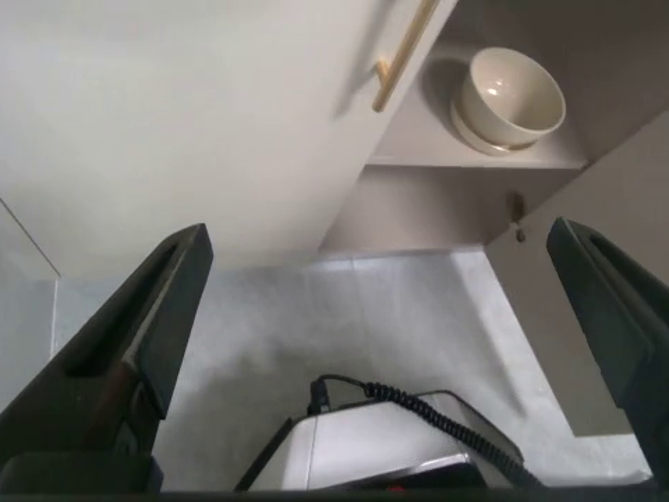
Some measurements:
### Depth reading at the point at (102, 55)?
About 331 mm.

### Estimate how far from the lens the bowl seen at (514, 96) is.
About 635 mm from the camera.

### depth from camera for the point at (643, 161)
The point at (643, 161) sits about 586 mm away.

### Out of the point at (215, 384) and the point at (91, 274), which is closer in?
The point at (91, 274) is closer to the camera.

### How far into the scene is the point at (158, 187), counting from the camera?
504 mm, roughly.

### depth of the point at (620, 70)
It's 610 mm away.

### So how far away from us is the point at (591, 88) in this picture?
The point at (591, 88) sits about 658 mm away.

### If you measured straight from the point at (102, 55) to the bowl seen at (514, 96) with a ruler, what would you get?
Around 527 mm, point to point.

